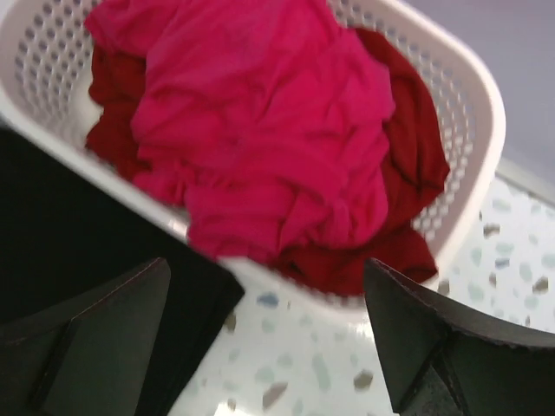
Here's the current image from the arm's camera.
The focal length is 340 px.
Q: Horizontal position check: is the cloth at (266, 103) right or left of the white lattice basket at (47, 104) in the image?
A: right
Q: Will the fingertips go beyond the cloth at (266, 103) if the gripper is pushed forward 2 in?
A: no
Q: Does the gripper undershoot the white lattice basket at (47, 104) with its fingertips when it advances 10 in in its pointing direction?
A: no
